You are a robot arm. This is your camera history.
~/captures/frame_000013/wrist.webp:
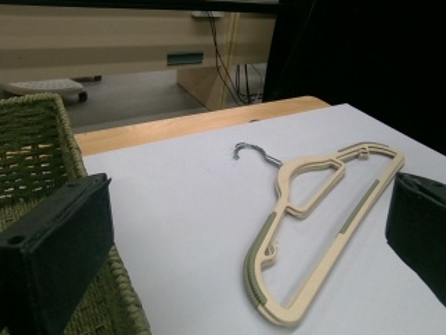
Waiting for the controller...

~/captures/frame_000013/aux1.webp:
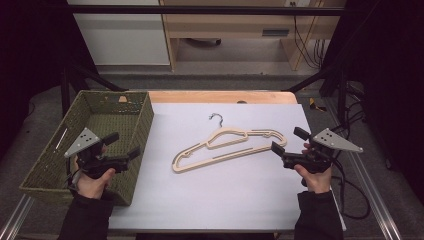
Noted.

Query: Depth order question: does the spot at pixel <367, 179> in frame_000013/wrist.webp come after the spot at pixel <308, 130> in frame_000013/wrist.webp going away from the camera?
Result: no
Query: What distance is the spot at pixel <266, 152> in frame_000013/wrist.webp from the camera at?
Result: 496 mm
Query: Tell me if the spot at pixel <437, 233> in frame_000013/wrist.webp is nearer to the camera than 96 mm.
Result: yes
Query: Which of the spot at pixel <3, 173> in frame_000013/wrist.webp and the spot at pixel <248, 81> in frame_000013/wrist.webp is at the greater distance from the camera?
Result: the spot at pixel <248, 81> in frame_000013/wrist.webp
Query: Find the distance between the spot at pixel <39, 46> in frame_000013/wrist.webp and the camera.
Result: 1221 mm
